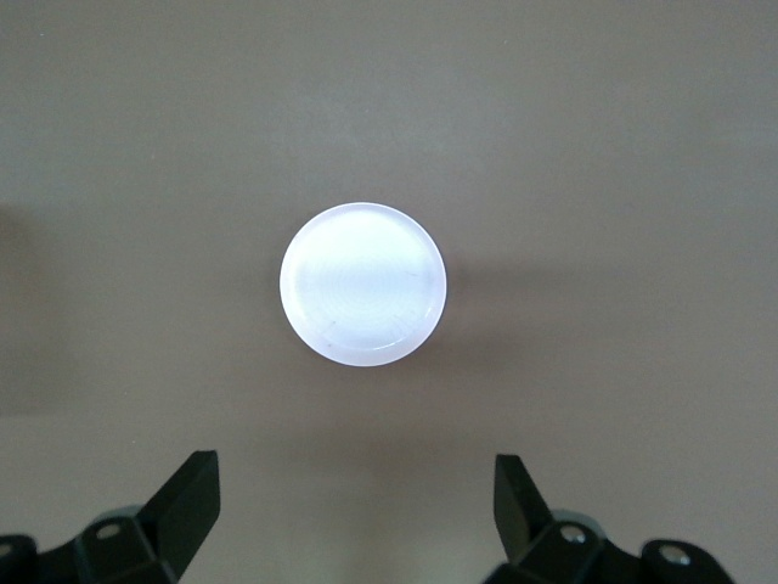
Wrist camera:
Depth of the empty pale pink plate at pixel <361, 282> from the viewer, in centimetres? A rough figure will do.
The camera is 53cm from the empty pale pink plate at pixel <361, 282>.
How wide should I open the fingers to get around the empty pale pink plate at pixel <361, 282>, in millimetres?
Around 184mm, I'd say.
